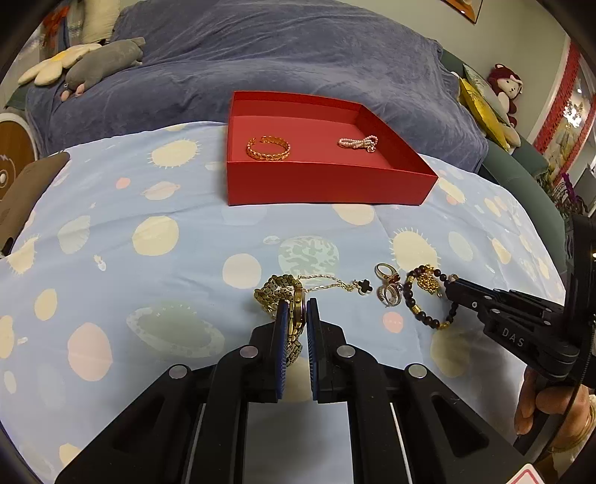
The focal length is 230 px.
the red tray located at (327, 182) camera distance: 21.4 cm
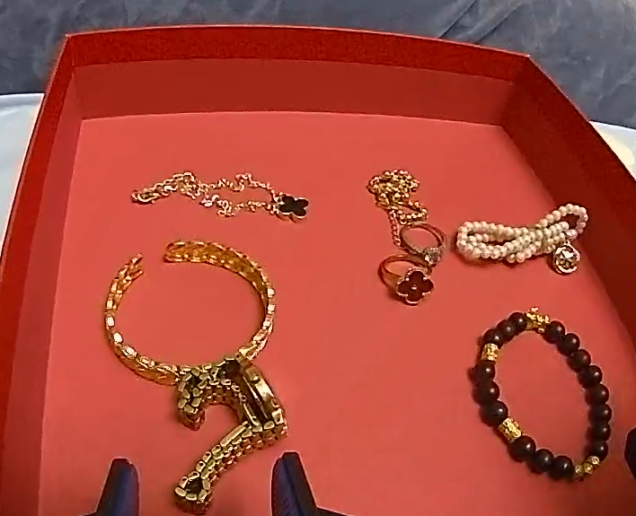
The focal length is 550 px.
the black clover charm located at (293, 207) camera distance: 23.1 cm
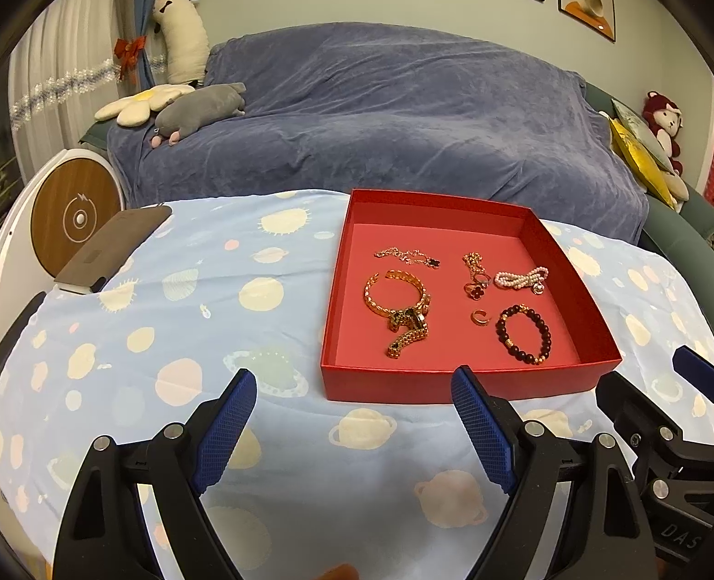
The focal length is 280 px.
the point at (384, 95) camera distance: 95.3 cm
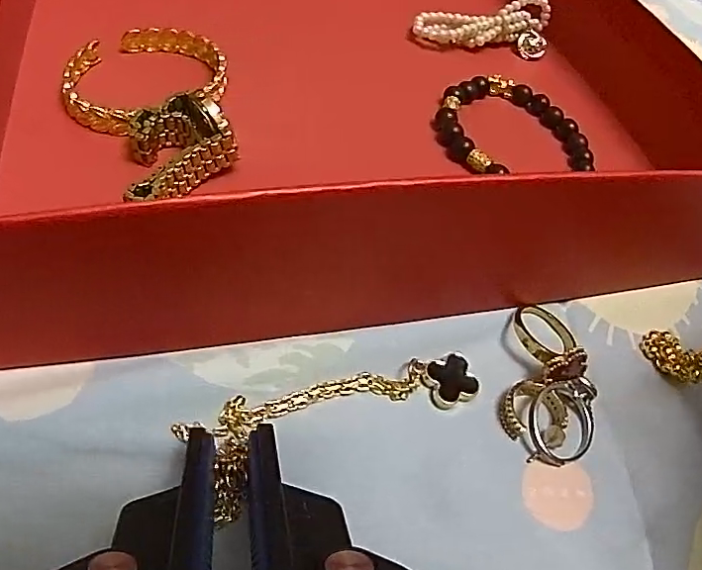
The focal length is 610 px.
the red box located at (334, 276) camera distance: 13.0 cm
